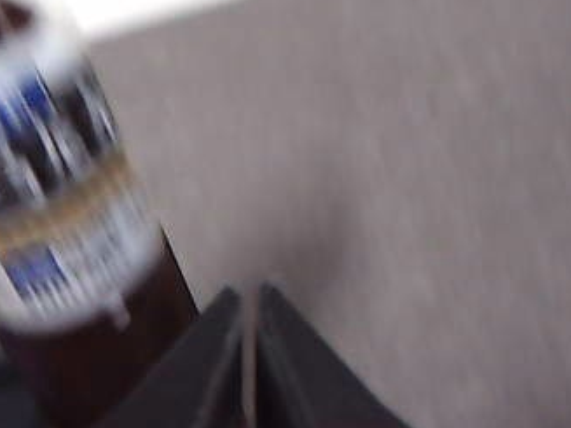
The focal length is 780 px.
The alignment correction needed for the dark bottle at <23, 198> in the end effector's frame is 61 millimeters left and 24 millimeters down.
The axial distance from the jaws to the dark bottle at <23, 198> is 88 millimeters.
